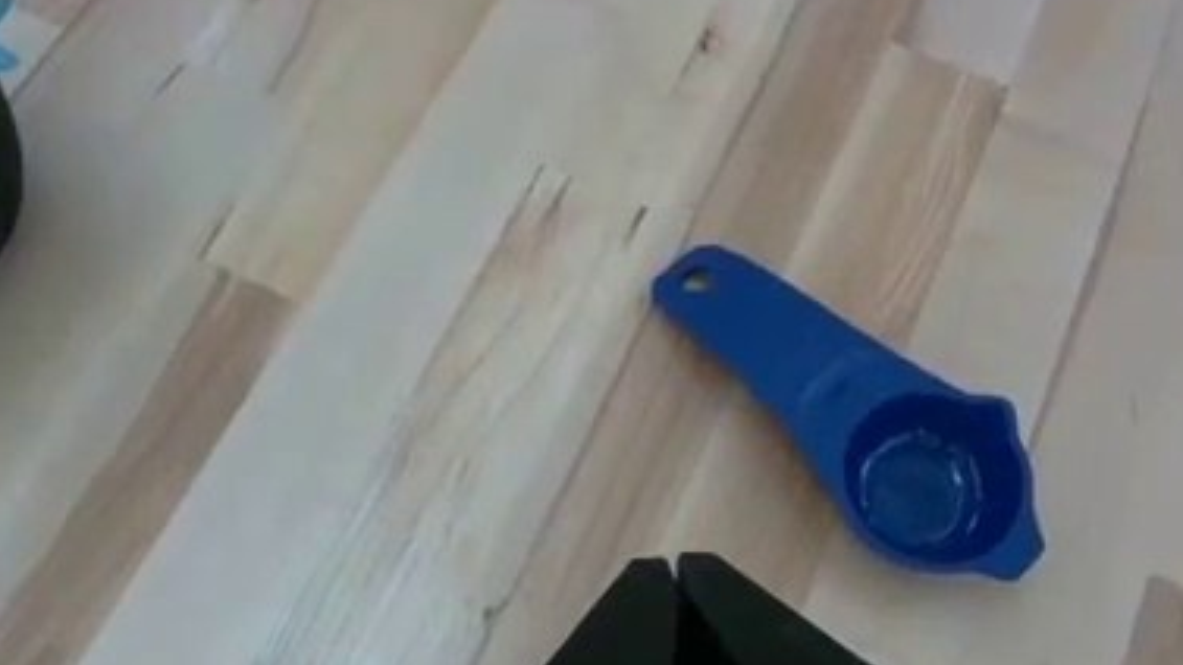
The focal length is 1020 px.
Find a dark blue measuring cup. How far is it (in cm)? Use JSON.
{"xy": [914, 450], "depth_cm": 29.4}
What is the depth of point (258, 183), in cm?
33.6
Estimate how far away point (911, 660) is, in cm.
28.5
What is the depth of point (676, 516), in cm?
29.9
